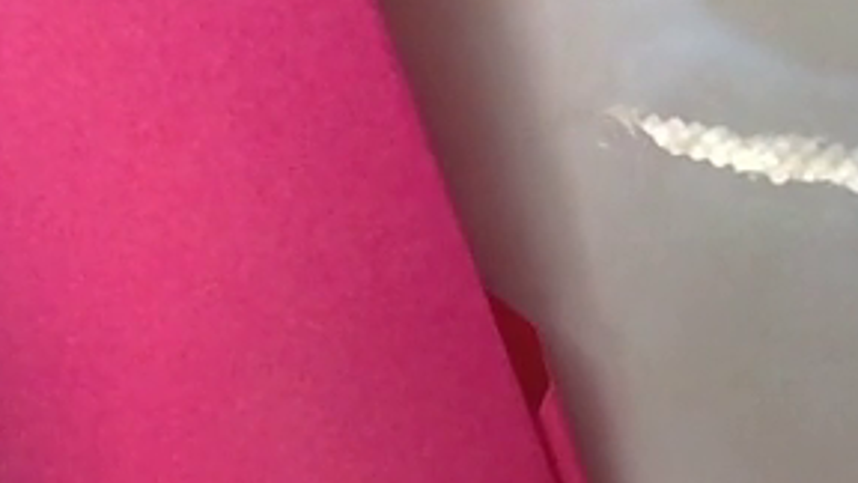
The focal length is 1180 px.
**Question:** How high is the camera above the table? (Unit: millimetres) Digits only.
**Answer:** 74

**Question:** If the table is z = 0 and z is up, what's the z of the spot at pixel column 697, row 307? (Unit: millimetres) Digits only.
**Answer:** 0

